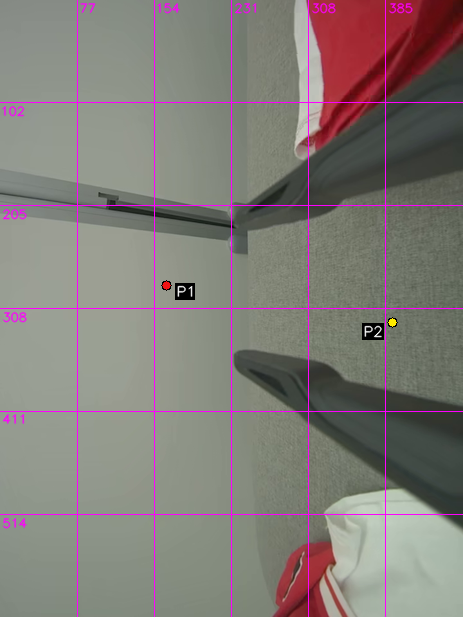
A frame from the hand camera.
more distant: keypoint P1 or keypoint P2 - keypoint P1
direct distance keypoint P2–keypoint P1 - 451mm
